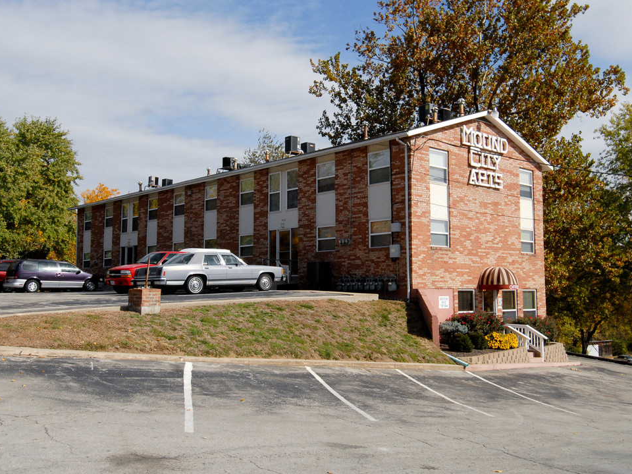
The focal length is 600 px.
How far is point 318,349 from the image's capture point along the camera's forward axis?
15102 mm

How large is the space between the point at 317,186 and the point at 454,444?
699 inches

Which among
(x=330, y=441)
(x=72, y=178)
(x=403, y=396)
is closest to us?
(x=330, y=441)

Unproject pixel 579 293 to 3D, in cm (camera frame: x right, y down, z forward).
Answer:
(1759, 381, 3958)

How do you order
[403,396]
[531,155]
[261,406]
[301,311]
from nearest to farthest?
1. [261,406]
2. [403,396]
3. [301,311]
4. [531,155]

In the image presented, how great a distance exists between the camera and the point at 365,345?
54.9 ft

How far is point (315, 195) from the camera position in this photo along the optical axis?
25066 mm

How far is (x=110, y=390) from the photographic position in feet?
30.3

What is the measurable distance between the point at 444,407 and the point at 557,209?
909 inches

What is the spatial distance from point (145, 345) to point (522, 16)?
91.5 ft

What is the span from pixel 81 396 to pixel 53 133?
39711 millimetres

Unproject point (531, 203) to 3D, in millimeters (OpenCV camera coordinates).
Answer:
(9878, -1553, 27152)

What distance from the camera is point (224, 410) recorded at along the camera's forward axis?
8826 mm

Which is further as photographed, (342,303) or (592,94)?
(592,94)

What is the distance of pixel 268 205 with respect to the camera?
27.1 metres

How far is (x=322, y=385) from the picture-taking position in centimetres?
1184

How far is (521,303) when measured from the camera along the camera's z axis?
1013 inches

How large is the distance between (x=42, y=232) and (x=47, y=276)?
18012 mm

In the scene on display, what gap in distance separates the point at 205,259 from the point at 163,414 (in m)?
13.4

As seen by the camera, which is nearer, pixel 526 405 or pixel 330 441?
pixel 330 441

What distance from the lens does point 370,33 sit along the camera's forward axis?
3605 centimetres

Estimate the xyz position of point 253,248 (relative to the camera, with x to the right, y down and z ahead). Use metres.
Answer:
(-2.92, 0.54, 27.72)

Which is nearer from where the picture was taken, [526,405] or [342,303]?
[526,405]
